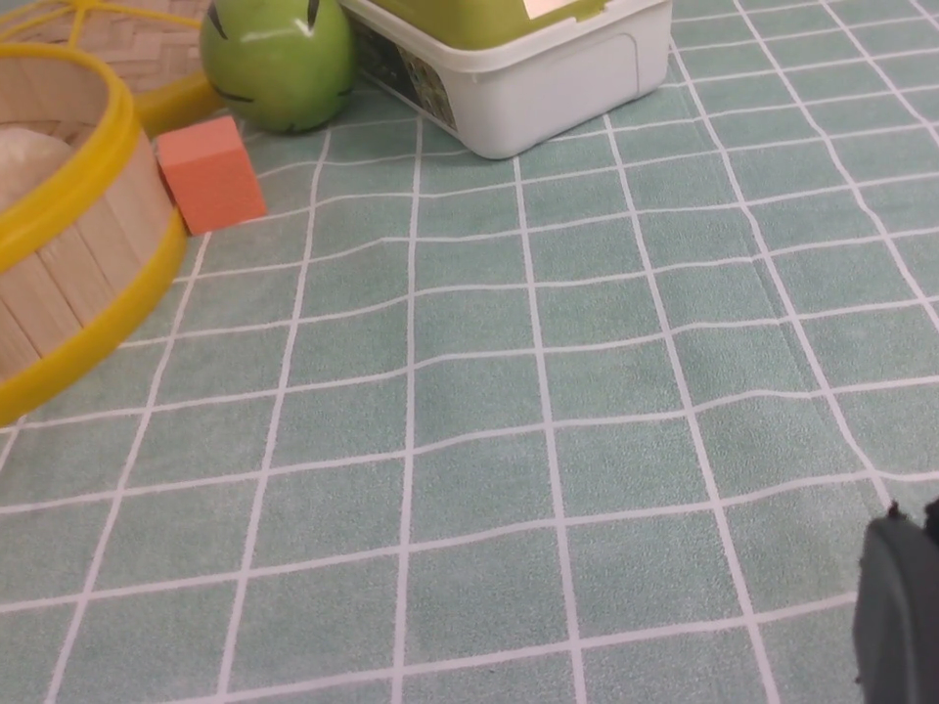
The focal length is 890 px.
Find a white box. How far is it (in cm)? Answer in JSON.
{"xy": [531, 84], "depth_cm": 40.8}
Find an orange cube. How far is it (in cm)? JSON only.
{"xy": [209, 174], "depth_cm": 39.4}
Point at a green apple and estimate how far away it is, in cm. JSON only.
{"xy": [277, 62], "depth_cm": 42.9}
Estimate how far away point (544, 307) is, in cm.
34.5
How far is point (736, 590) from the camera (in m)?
0.248
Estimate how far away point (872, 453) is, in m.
0.278
